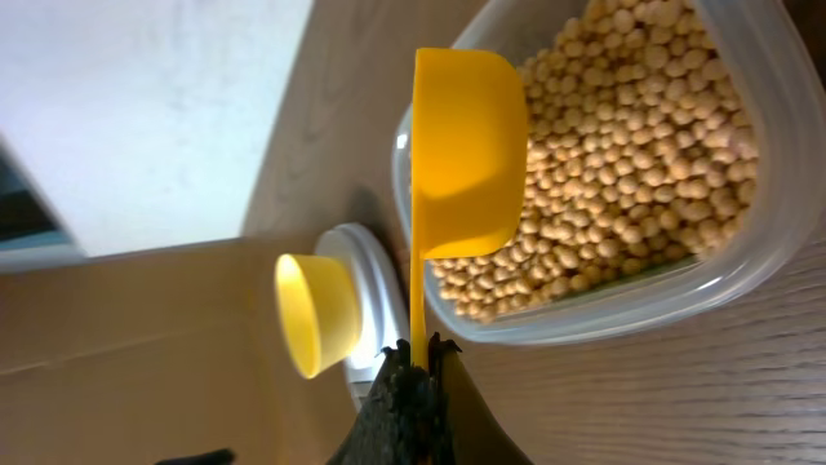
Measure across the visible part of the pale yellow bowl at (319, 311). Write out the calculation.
Actual size ≈ 10.1 cm
Edge pixels: (310, 255), (328, 367)
Size in pixels = √((328 − 310)² + (367 − 255)²) = 113 px
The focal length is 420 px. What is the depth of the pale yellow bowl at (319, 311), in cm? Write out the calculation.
Depth = focal length × actual size ÷ size in pixels = 420 × 10.1 ÷ 113 = 37.5 cm
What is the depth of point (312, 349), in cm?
42.9
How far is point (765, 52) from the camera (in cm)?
8.6
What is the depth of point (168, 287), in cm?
106.1
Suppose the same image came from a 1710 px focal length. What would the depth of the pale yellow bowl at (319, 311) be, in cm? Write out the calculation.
Depth = focal length × actual size ÷ size in pixels = 1710 × 10.1 ÷ 113 = 152.8 cm
